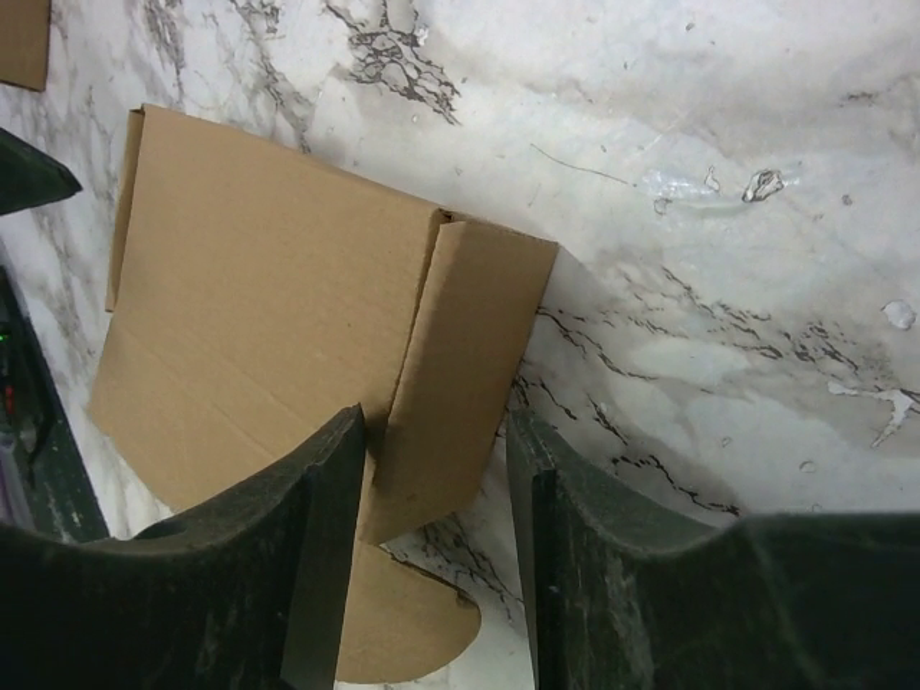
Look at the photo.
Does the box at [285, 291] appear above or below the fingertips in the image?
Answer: above
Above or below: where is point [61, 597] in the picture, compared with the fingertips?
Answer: below
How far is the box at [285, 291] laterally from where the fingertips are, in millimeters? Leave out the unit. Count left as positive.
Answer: 46
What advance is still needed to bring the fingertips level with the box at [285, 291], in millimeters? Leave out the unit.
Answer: 40
